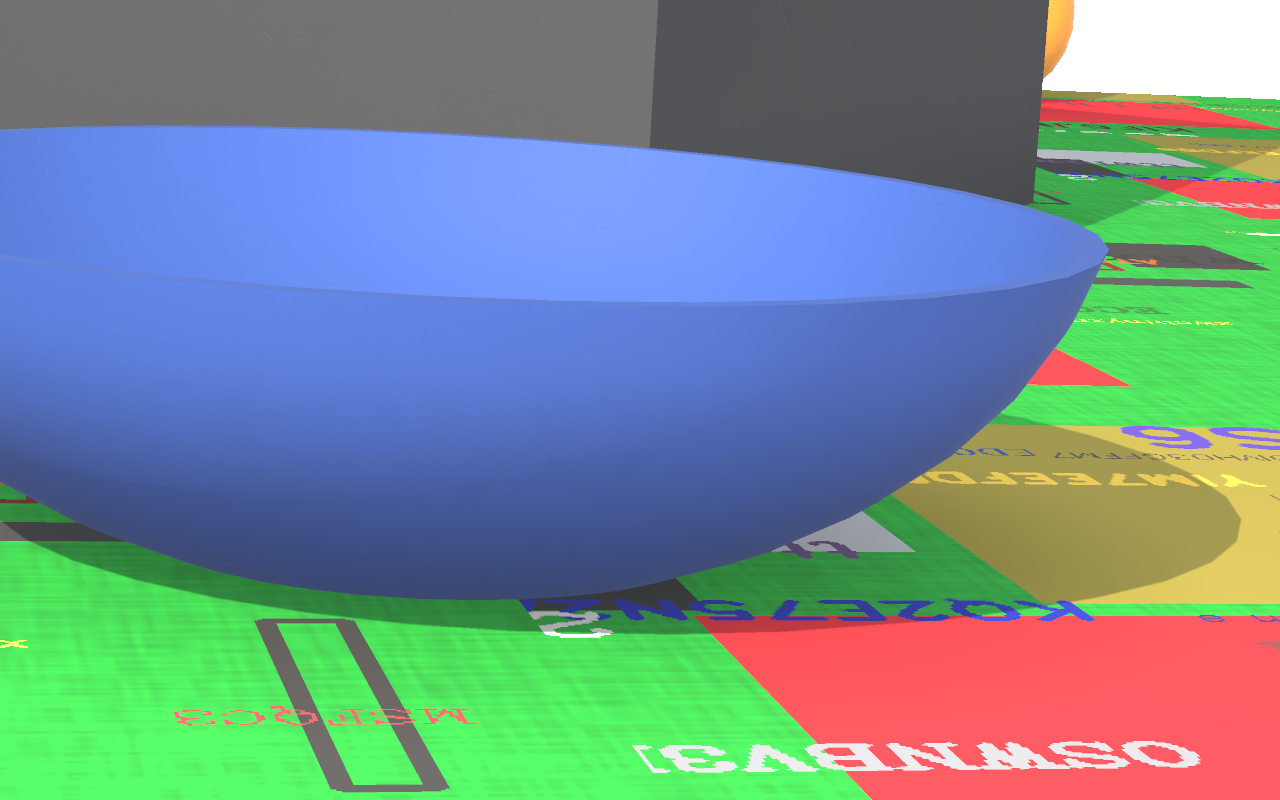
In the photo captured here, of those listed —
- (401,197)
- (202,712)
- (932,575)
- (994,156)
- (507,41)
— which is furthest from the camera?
(994,156)

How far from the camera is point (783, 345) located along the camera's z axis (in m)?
0.38

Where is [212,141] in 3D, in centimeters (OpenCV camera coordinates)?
(-6.8, -4.1, 52.8)

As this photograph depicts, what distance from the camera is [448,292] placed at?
0.53m

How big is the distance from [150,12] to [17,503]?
213 millimetres

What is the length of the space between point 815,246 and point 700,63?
0.439ft

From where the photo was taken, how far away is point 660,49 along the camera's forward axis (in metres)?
0.62

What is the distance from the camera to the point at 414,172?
537mm

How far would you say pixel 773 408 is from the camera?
384 mm

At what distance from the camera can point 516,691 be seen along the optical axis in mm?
381

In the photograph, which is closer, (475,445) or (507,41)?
(475,445)

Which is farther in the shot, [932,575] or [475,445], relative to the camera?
[932,575]

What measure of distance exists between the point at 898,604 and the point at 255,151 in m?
0.15

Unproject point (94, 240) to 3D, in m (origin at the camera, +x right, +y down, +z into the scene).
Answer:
(-0.084, -0.025, 0.511)

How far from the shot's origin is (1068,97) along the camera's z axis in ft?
4.16

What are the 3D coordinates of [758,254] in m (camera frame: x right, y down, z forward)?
(0.019, -0.023, 0.521)

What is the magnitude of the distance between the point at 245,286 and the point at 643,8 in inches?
10.37

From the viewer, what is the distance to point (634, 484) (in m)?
0.39

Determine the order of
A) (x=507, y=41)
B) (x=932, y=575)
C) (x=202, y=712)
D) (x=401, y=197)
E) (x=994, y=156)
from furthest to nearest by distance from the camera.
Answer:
(x=994, y=156) > (x=507, y=41) > (x=401, y=197) > (x=932, y=575) > (x=202, y=712)

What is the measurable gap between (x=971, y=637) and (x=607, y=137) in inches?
8.88

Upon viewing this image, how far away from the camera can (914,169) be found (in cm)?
79.1
